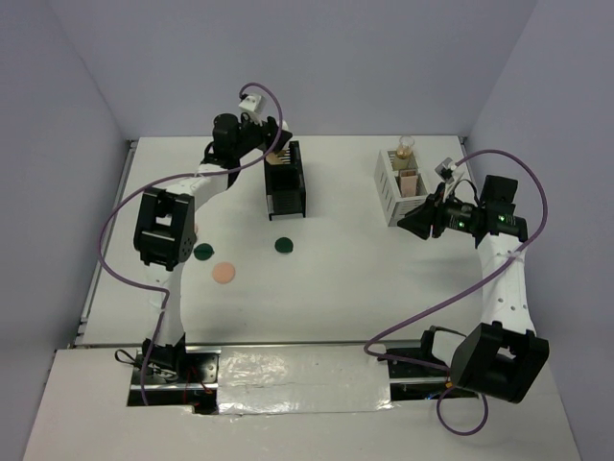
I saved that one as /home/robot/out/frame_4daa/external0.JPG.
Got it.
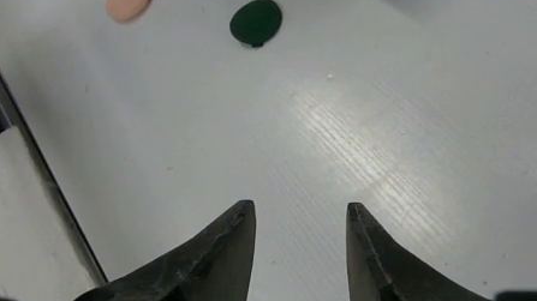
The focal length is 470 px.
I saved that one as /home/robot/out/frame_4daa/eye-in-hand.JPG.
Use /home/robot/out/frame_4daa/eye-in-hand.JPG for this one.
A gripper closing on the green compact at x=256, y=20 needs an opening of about 5.4 cm.
